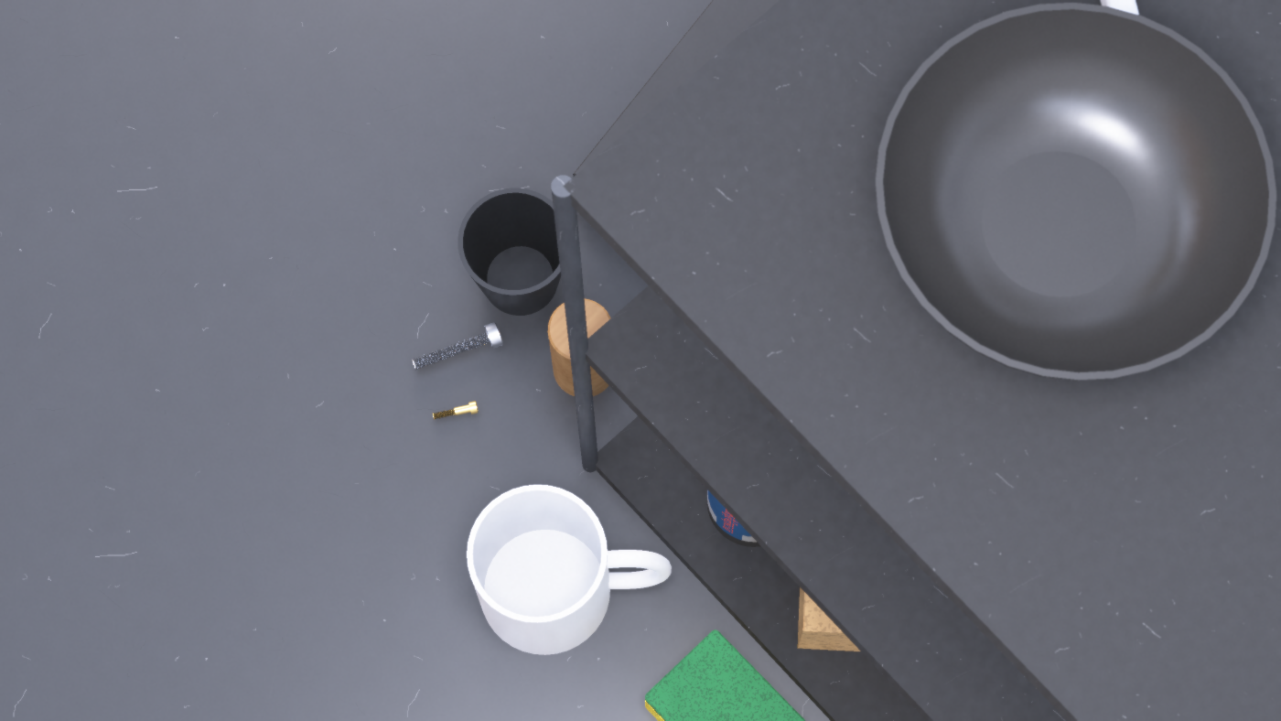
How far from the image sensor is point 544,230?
157.3 centimetres

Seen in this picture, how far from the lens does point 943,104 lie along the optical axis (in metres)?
1.073

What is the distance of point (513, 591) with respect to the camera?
1.546 m

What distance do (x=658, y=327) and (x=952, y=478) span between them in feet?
0.998

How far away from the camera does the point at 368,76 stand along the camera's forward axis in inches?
64.68

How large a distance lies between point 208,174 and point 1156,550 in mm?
780

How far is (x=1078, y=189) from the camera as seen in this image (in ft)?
3.559

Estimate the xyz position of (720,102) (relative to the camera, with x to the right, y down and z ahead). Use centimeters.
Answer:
(3.4, -11.1, 110.1)

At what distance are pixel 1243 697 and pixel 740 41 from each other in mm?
347

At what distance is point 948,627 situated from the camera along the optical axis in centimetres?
128.3

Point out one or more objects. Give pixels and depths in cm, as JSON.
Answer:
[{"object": "bolt", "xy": [457, 411], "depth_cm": 157.5}, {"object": "cup", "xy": [511, 250], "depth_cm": 160.6}]

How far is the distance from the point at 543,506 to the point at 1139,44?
547 mm

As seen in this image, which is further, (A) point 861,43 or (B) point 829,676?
(B) point 829,676

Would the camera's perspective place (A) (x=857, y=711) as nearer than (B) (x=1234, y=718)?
No

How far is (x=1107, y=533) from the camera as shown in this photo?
1.048 m

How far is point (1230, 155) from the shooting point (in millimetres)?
1061

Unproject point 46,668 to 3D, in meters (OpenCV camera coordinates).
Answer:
(-0.357, 0.185, 1.539)

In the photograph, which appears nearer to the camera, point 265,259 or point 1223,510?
point 1223,510
